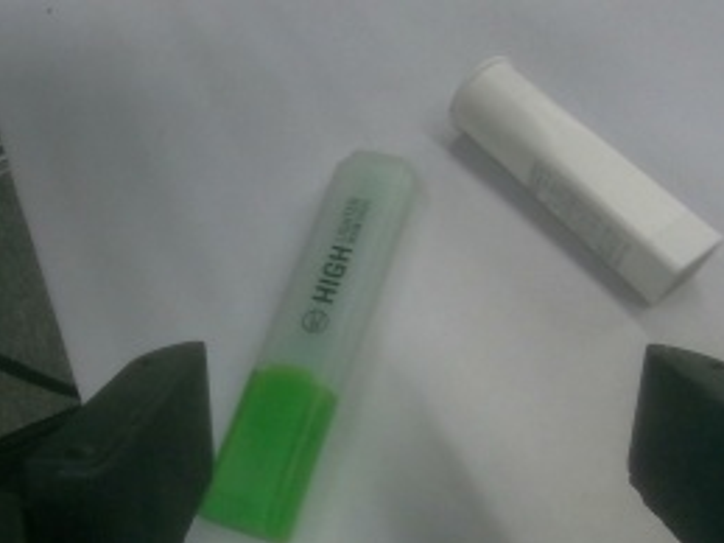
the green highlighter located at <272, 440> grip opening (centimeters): 2.3
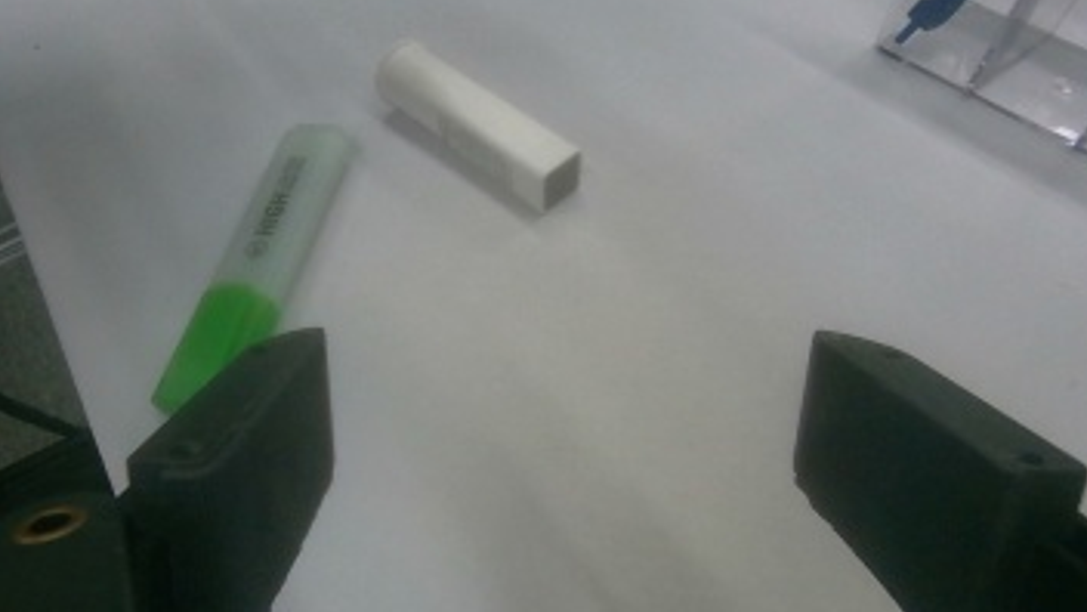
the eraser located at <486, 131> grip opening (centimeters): 2.4
